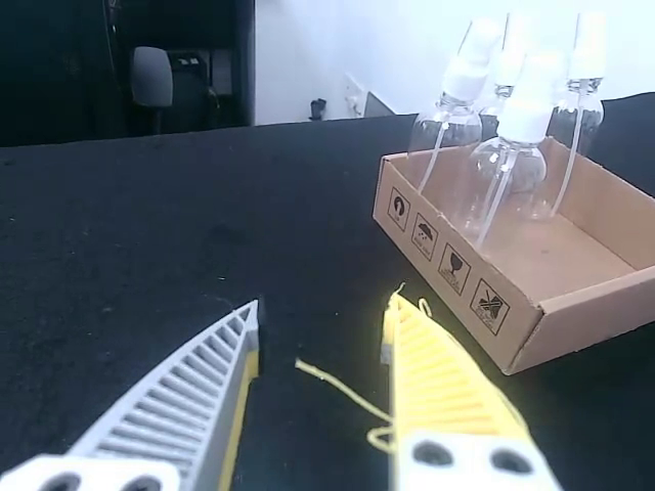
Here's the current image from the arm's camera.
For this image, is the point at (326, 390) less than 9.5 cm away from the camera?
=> no
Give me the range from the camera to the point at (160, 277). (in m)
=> approximately 0.286 m
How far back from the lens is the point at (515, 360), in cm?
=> approximately 23.0 cm
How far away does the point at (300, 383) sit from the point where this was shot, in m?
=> approximately 0.236 m
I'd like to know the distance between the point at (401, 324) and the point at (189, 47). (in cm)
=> approximately 151.0 cm
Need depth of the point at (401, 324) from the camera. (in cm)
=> approximately 12.1 cm
